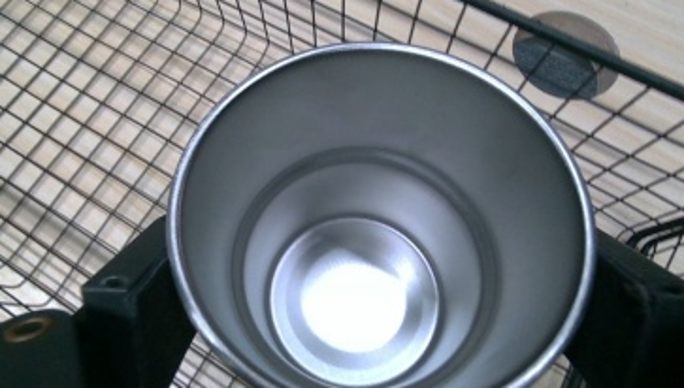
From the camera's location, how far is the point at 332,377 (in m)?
0.100

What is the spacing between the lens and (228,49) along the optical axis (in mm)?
192

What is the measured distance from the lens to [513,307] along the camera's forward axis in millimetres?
81

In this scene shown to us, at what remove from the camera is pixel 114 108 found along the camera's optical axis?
7.14 inches

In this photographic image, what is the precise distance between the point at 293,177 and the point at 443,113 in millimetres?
35

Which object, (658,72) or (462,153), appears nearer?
(462,153)

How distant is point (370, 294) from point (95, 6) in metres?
0.197

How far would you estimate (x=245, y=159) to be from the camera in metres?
0.081

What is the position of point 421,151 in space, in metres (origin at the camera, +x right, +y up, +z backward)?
(0.017, 0.009, -0.091)

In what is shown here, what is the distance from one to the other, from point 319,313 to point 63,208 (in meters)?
0.126

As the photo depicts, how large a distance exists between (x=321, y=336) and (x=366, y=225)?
33mm

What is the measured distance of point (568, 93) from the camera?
0.614ft

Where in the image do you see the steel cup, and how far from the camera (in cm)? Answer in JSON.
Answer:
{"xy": [379, 226], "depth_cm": 11.1}

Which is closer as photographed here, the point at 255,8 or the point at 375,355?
the point at 375,355

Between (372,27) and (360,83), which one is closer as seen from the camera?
(360,83)

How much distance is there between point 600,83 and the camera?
190 mm

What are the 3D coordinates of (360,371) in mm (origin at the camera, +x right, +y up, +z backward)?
(5, -45, -103)

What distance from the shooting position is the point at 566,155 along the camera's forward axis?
0.071m
